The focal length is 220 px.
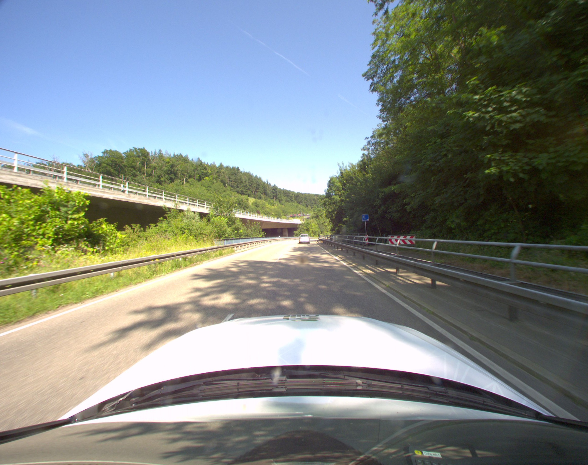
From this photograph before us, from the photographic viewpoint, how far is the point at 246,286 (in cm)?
639

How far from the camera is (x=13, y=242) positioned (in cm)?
827

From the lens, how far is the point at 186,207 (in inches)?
978

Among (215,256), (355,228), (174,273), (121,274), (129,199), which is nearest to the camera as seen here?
(121,274)

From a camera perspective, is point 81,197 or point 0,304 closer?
point 0,304

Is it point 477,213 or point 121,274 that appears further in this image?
point 477,213

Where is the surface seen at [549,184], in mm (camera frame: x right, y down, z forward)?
(6477, -1195, 5666)

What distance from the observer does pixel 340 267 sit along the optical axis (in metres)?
9.66

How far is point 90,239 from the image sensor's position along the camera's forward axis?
10079 mm

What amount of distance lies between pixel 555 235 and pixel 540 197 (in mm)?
1588

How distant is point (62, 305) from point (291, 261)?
8561 millimetres

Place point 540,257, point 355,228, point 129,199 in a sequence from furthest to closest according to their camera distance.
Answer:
point 355,228
point 129,199
point 540,257

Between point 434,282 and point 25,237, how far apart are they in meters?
13.9

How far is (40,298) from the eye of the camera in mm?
4634

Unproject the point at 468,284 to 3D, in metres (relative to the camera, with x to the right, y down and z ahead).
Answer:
(2.99, 0.92, 3.88)

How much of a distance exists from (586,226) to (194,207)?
3202 cm

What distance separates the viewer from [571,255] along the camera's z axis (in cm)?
577

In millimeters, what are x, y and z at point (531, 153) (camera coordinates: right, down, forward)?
(5812, -1915, 5475)

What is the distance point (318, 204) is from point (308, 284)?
40210mm

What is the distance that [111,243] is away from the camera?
34.9 feet

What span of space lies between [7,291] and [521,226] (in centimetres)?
1403

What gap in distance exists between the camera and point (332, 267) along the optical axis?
9.63 meters

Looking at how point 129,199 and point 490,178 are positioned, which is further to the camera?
point 129,199
